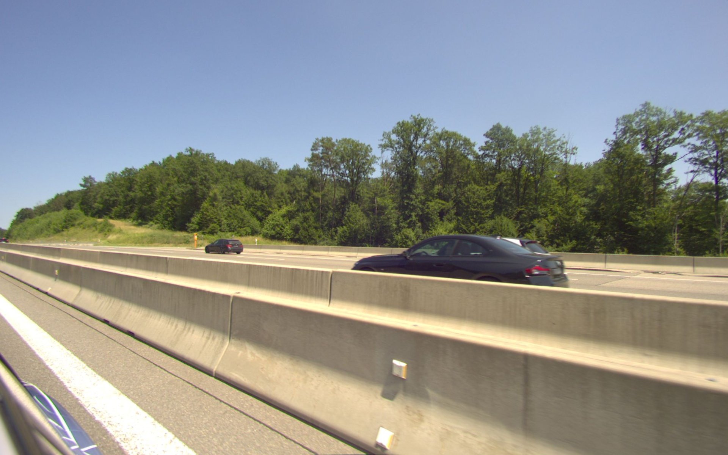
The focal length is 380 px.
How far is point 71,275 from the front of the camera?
8.39 meters

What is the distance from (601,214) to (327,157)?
4466 cm

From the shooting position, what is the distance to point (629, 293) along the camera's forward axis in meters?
3.29

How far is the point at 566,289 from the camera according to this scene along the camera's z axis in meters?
3.64

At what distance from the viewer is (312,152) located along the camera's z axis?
72.9 meters

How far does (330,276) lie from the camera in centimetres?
1388

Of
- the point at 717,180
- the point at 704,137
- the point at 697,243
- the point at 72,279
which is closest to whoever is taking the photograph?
the point at 72,279

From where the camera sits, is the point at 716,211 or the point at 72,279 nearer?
the point at 72,279

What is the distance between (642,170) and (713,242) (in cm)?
1118

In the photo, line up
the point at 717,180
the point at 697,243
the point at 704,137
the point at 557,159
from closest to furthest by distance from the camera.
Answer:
the point at 704,137
the point at 717,180
the point at 697,243
the point at 557,159

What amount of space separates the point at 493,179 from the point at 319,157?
1283 inches

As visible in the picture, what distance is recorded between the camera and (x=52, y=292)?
9064 mm

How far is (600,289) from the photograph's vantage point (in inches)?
136

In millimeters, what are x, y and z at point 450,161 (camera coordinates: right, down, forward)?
(14549, -9978, 59696)

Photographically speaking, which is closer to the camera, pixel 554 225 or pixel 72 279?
pixel 72 279

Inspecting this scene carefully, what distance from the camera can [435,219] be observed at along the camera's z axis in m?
56.3

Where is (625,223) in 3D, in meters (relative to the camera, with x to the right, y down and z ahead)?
(35.36, -0.33, 50.16)

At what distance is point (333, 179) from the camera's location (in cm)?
7507

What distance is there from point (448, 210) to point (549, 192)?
49.4 feet

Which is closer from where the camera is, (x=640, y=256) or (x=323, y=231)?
(x=640, y=256)

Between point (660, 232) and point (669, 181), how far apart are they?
37.0 ft

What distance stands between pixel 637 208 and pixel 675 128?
10.9 metres

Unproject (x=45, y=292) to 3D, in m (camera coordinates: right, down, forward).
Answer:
(-7.78, 1.60, 9.40)
